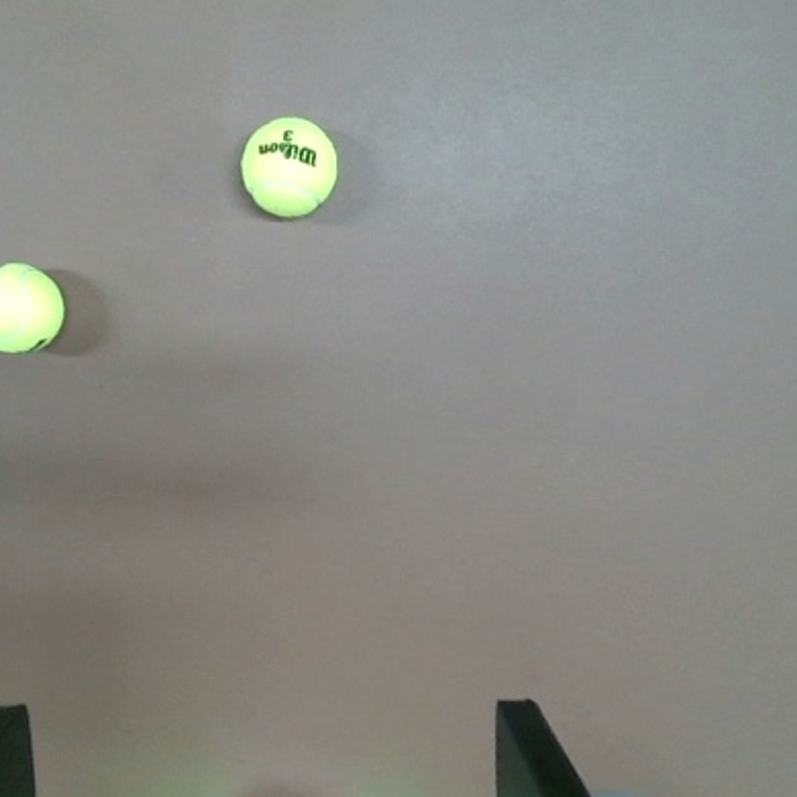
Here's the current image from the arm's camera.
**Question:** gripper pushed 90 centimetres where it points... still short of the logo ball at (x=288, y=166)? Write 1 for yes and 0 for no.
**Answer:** 0

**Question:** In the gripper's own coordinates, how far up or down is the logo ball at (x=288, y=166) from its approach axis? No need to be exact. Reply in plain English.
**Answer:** Approximately 20 centimetres up.

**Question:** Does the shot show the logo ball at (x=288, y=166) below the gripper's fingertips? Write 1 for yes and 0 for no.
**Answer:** 0.

